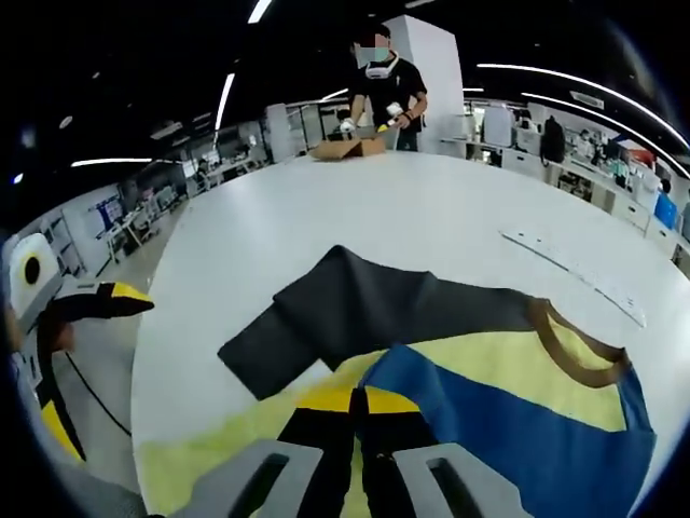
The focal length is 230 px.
### What is the true 3D distance from the cardboard box at pixel (350, 148) to the blue panel at pixel (506, 421)?
1.124 meters

### please estimate depth for the cardboard box at pixel (350, 148)
0.962 meters

### distance camera the person at pixel (388, 85)
0.997 meters

### Say the depth of the blue panel at pixel (506, 421).
0.107 meters

### Give the depth of the grey sleeve at pixel (323, 317) relative to the camera.
0.213 meters

### what is distance of the point at (497, 302) to the camera
0.202 meters

### How far into the scene is the point at (321, 121), counting from the camera?
4.485 meters

